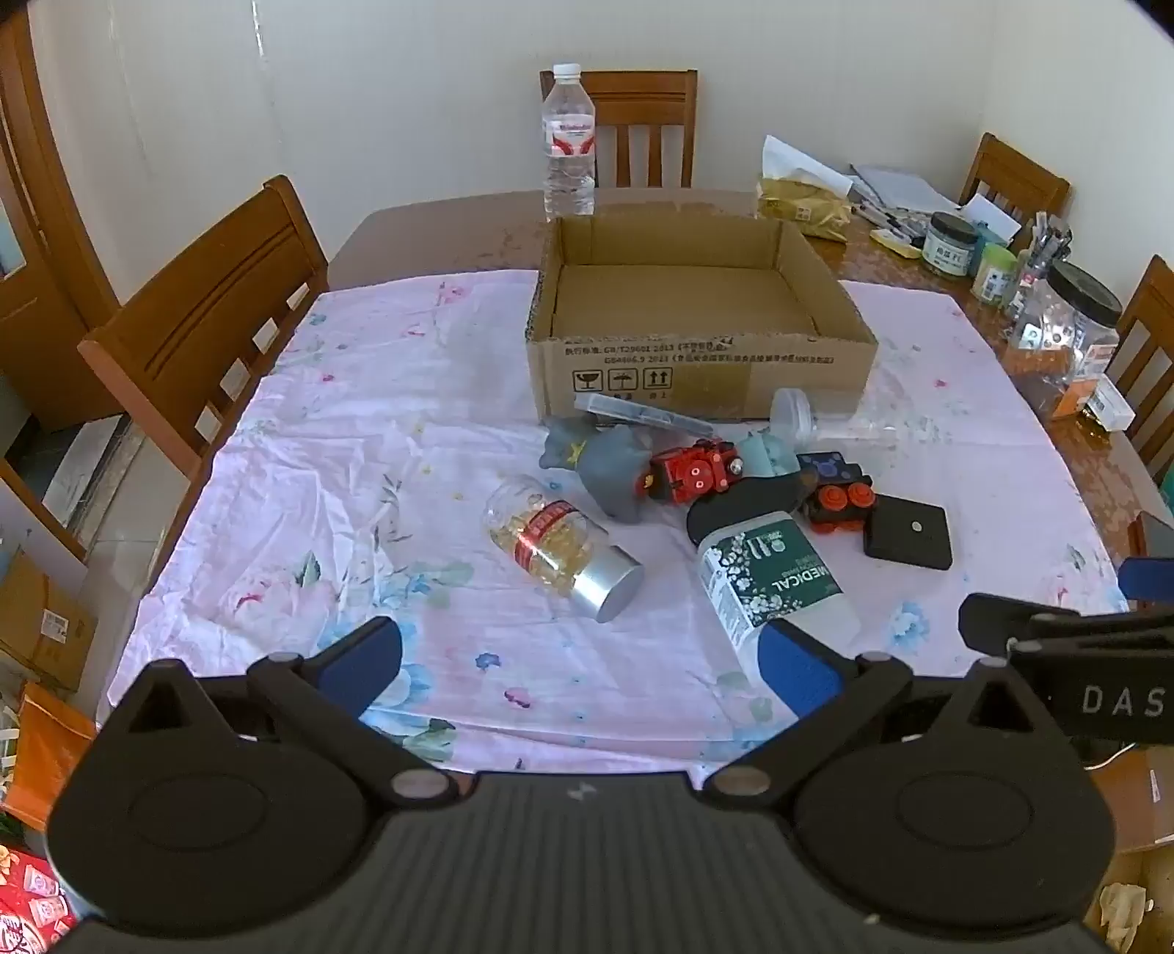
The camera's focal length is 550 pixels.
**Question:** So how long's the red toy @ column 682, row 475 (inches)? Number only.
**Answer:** 2.4

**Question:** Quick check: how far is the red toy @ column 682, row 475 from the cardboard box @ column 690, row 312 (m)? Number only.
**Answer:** 0.238

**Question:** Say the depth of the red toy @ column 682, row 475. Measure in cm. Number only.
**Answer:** 31.8

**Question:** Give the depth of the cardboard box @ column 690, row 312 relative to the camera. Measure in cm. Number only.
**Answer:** 49.0

